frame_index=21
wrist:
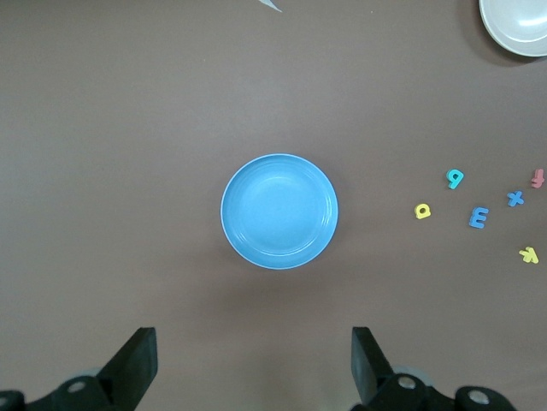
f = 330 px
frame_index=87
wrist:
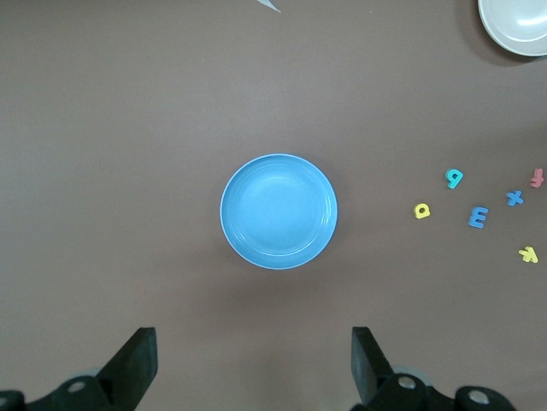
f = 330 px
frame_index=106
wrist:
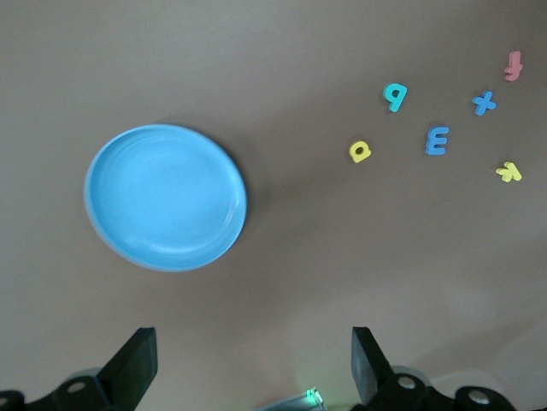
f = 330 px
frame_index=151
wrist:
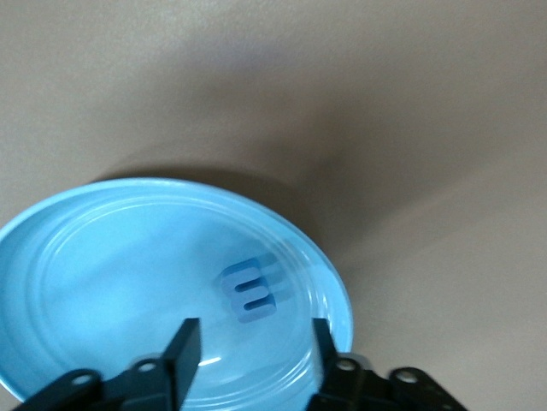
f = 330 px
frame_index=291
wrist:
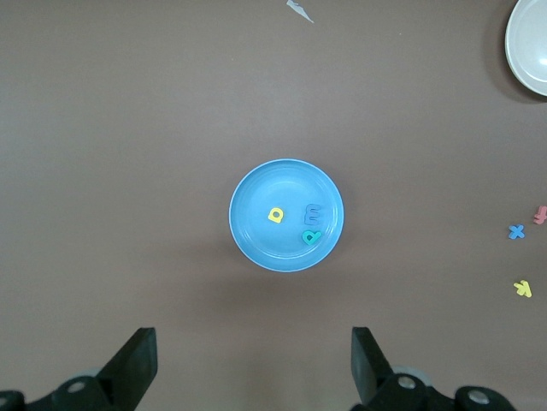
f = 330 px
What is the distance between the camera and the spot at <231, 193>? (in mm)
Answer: 586
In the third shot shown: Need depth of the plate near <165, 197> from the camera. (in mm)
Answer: 431
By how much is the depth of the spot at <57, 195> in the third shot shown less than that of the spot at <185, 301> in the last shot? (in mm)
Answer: 187
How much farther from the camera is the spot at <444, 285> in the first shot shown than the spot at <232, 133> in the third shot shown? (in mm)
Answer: 196
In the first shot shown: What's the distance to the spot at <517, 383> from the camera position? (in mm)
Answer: 642
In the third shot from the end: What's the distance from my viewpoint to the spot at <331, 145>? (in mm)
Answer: 430
